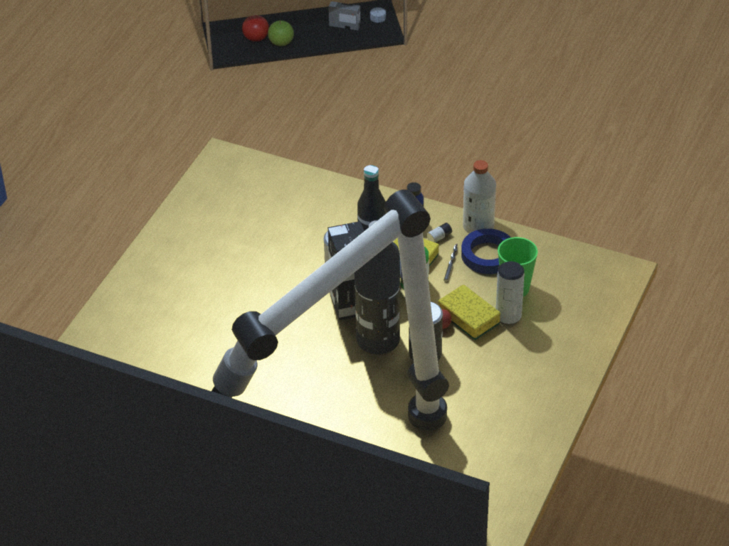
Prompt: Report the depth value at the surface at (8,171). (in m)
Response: 5.11

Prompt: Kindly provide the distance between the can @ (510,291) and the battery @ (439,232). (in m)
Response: 0.29

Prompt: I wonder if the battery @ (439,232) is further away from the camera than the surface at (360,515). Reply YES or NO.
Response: YES

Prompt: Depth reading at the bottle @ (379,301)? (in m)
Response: 3.67

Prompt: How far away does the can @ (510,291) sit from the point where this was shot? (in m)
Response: 3.76

